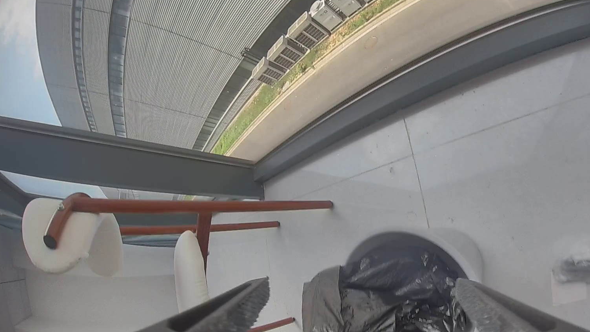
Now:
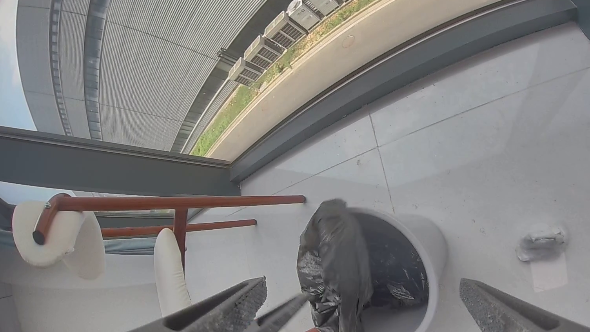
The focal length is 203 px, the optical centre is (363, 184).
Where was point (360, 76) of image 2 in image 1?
[394, 80]
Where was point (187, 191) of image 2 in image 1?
[209, 190]
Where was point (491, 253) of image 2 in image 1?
[526, 271]
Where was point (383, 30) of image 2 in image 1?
[421, 33]
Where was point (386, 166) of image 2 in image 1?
[420, 175]
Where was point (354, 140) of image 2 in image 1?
[387, 147]
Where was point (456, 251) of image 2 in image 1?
[490, 267]
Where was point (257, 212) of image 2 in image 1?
[281, 216]
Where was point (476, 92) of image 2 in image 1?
[517, 101]
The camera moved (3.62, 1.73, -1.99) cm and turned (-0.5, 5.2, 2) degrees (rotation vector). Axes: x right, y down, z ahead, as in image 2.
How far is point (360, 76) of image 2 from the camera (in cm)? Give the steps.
Match in image 1: (394, 80)
Lens distortion: too large to triangulate
Depth by eye ≈ 54.0 cm
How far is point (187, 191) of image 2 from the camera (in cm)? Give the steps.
Match in image 1: (209, 190)
Lens distortion: too large to triangulate
Depth by eye ≈ 70.6 cm
